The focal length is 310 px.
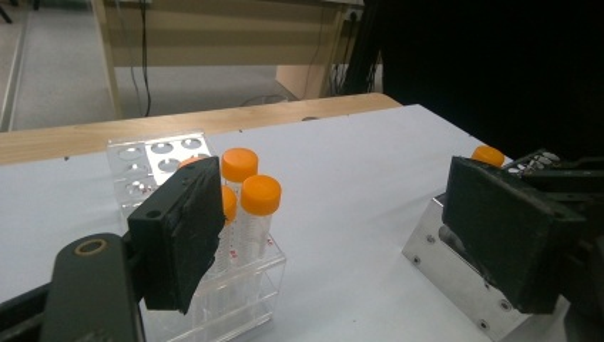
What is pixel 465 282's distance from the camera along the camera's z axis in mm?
256

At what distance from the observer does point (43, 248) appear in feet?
0.79

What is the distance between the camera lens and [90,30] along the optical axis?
2.58 metres

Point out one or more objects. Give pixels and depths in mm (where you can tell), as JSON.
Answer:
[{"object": "metal rack", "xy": [457, 275], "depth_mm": 260}, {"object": "clear plastic rack", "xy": [153, 151]}]

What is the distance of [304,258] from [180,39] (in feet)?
4.56

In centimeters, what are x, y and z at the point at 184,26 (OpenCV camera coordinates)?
(-51.3, -63.4, 134.7)

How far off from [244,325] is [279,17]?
1.57m

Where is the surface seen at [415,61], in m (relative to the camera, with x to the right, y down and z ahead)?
(0.488, -0.469, 1.325)

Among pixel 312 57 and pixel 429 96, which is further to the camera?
pixel 312 57

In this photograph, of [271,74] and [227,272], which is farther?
[271,74]

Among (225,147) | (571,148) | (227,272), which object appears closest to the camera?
(227,272)

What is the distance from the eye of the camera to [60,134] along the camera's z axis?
38.3 centimetres

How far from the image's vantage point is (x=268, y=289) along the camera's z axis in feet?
0.69

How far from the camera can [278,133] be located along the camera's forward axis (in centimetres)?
44.2

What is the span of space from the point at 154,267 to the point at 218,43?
61.98 inches

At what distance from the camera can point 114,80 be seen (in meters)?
1.39

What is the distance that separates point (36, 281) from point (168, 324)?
4.85 inches

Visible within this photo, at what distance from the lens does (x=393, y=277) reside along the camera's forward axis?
0.917ft
